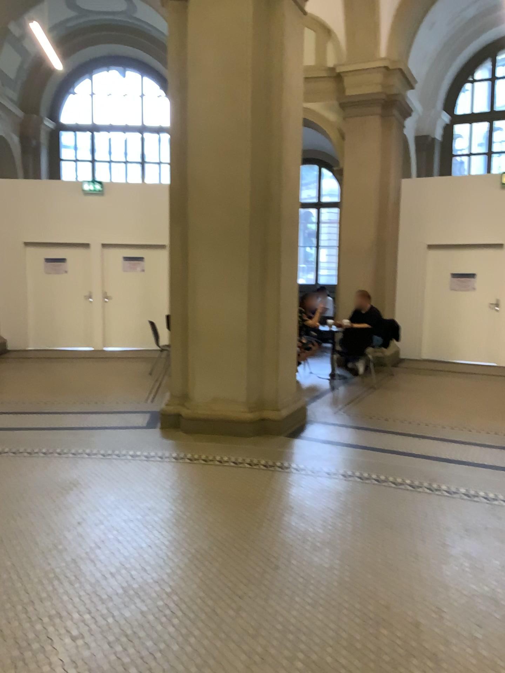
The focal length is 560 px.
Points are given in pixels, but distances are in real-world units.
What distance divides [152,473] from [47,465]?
0.84 metres

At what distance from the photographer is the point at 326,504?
12.1 feet

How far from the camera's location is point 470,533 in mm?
3305

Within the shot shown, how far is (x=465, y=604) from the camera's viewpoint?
2594 millimetres

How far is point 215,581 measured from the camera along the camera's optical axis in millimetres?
2764

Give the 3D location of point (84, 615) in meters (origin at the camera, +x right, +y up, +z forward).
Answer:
(-0.74, -1.23, 2.47)

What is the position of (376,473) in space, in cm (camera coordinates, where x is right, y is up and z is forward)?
(93, -105, 427)

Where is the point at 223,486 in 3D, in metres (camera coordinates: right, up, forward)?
(-0.21, -1.06, 3.95)

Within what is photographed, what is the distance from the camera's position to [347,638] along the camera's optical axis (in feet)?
7.69

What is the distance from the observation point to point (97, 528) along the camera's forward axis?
3295 millimetres

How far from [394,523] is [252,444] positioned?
1749 mm

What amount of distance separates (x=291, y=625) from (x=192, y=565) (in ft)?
2.23

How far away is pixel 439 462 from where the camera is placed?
452cm

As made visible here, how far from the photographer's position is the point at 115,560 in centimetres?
294

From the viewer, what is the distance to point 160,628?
2391mm
